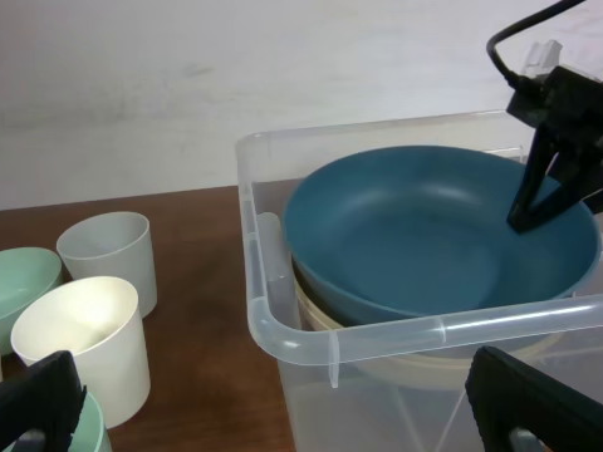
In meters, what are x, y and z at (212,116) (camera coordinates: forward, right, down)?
(0.562, -0.124, -0.153)

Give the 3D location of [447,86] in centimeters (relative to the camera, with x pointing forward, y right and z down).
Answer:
(59.6, 20.9, -20.1)

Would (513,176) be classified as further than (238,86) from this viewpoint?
No

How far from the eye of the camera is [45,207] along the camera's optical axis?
582mm

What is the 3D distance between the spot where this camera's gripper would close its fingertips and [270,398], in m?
0.21

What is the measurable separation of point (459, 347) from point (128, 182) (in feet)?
1.77

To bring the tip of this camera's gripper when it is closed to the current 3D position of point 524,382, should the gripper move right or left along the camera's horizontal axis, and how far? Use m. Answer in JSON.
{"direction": "right", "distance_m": 0.048}

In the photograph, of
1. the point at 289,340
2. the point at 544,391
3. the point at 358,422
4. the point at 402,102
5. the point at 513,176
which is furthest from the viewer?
the point at 402,102

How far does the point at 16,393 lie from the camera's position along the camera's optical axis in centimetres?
7.0

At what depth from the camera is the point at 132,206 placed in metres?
0.57

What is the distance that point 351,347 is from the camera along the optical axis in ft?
0.50

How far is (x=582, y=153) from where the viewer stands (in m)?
0.27

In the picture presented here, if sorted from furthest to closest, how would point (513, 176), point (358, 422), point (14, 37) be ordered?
point (14, 37) > point (513, 176) > point (358, 422)

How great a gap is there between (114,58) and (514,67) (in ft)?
1.81

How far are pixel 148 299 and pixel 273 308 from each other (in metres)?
0.23

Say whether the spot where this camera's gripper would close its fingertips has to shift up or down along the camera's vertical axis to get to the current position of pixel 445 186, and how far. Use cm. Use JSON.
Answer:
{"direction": "up", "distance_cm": 6.6}

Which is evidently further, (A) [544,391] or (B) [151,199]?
(B) [151,199]

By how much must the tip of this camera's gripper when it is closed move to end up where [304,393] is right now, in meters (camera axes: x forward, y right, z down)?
(0.092, 0.007, 0.043)

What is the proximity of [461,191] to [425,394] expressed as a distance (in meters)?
0.19

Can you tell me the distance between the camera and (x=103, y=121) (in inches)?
21.30

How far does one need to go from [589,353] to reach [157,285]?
1.159 ft

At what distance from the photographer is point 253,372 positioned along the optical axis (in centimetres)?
31.1

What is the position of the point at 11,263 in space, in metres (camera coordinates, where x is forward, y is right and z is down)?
(0.402, -0.299, 0.038)

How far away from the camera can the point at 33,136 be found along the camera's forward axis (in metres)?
0.54

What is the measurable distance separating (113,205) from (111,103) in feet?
0.47

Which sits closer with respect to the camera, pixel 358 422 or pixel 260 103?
pixel 358 422

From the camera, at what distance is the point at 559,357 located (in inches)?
7.65
